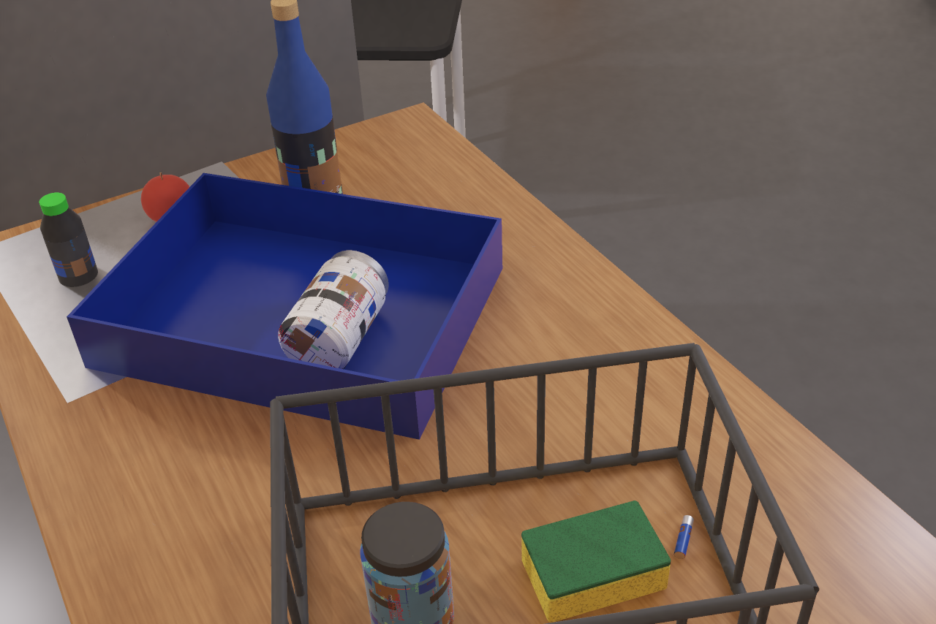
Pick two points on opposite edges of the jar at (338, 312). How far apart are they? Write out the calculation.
Physical size ~ 7.9 cm
Opposite edges: (304, 292), (366, 329)
Size in the image = sqrt((366 - 304)**2 + (329 - 292)**2) = 72 px
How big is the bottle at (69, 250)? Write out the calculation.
Physical size ~ 11.9 cm
Opposite edges: (50, 194), (81, 285)
Size in the image = sqrt((81 - 50)**2 + (285 - 194)**2) = 96 px
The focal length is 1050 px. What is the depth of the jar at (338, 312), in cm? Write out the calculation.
Depth = focal length * physical size / size in the image = 1050 * 7.9 / 72 = 115.2 cm
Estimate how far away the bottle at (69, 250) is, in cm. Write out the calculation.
Depth = focal length * physical size / size in the image = 1050 * 11.9 / 96 = 130.2 cm
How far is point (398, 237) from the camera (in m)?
1.303
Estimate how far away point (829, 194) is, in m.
2.481
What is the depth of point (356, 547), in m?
0.968
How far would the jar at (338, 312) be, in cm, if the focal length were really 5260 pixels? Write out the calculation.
Depth = focal length * physical size / size in the image = 5260 * 7.9 / 72 = 577.1 cm
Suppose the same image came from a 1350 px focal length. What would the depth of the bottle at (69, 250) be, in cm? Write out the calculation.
Depth = focal length * physical size / size in the image = 1350 * 11.9 / 96 = 167.3 cm
